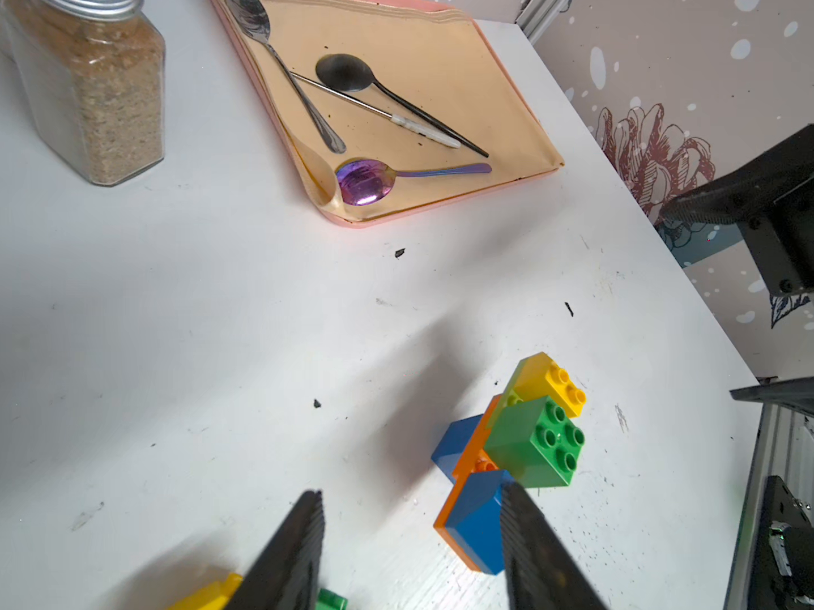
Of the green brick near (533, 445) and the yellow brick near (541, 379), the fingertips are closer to the green brick.
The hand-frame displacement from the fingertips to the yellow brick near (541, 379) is 3.1 inches right, 2.4 inches down and 4.6 inches forward.
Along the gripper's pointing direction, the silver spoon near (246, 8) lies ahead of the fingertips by 13.1 inches.
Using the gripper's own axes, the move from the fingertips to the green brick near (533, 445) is 2.5 inches right, 2.6 inches down and 3.0 inches forward.
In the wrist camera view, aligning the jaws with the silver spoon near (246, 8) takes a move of 5.5 inches left and 5.5 inches up.
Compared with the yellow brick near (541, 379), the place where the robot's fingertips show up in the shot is lower.
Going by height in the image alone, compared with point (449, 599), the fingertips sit higher.
